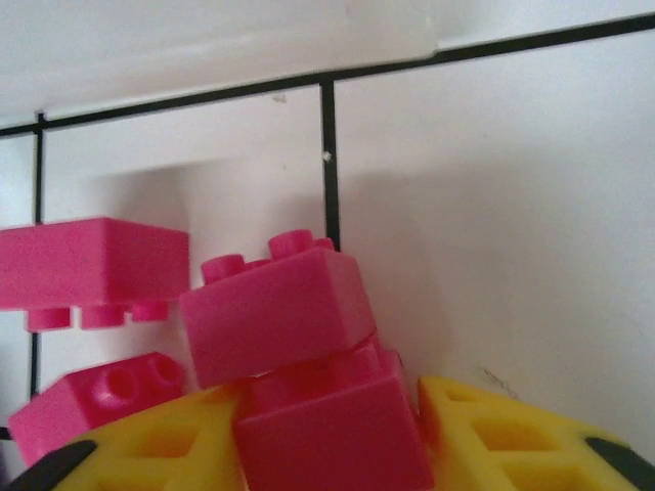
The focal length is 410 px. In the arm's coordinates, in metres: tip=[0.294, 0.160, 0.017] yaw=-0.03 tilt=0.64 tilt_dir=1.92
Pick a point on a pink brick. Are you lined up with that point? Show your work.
Pink brick: at (328, 435)
Where the gripper would land if it went straight down: (336, 398)
Offset right in the image ≈ 0.005 m
Offset up in the image ≈ 0.000 m
Image right, in the arm's axes = (cos(yaw), sin(yaw)) = (cos(-0.03), sin(-0.03)) = (1.000, -0.030)
Image up, in the arm's axes = (-sin(yaw), cos(yaw)) = (0.030, 1.000)
Move = offset right × image right + offset up × image up = 0.005 × (1.000, -0.030) + 0.000 × (0.030, 1.000) = (0.005, 0.000) m
Target = tip + move = (0.294, 0.160) + (0.005, 0.000) = (0.299, 0.160) m
Distance to move = √(0.005² + 0.000²) = 0.005 m
Lined up (within 0.02 m)? 0.005 < 0.02, so yes
